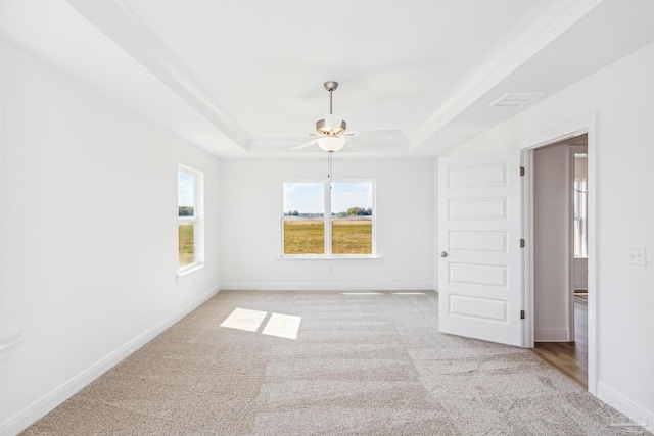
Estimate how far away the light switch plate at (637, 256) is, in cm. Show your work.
Endpoints: (626, 256), (646, 256)
Real size ≈ 12.7 cm
Size in the image = 646 − 626 = 20 px
Focal length ≈ 330 px
Depth = focal length × real size ÷ size in the image = 330 × 12.7 ÷ 20 = 209.6 cm
